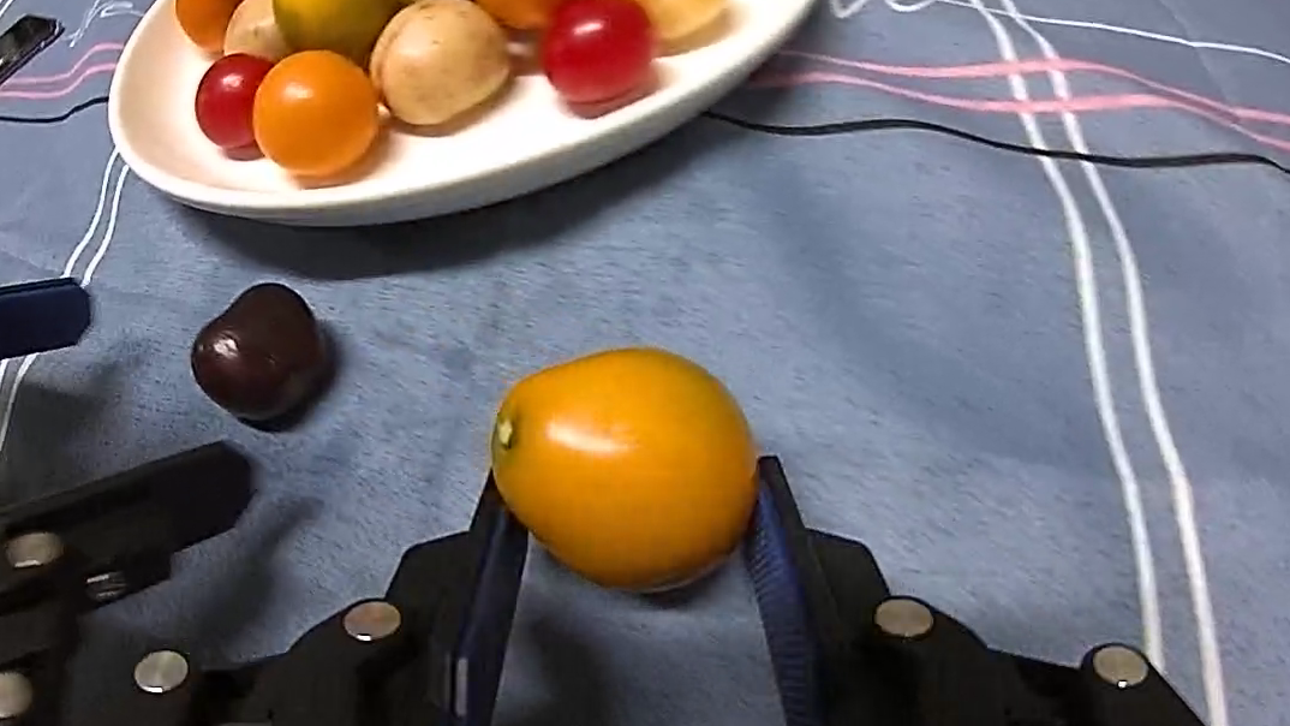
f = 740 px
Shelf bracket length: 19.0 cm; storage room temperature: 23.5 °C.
1. the orange-yellow fruit at pixel (625, 463) how wide
3.6cm
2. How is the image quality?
The image is adequately lit and fairly clear, though a little soft and grainy.
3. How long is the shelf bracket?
19.0 cm
4. What distance is there between the orange-yellow fruit at pixel (625, 463) and the dark purple plum at pixel (257, 352)?
9.5cm
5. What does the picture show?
A black and blue gripper is at an orange-yellow fruit on a blue cloth, with a dark round fruit, part of another gripper and a white plate of colorful fruit nearby.
6. Which one is less deep in the scene, the orange-yellow fruit at pixel (625, 463) or the dark purple plum at pixel (257, 352)?
The orange-yellow fruit
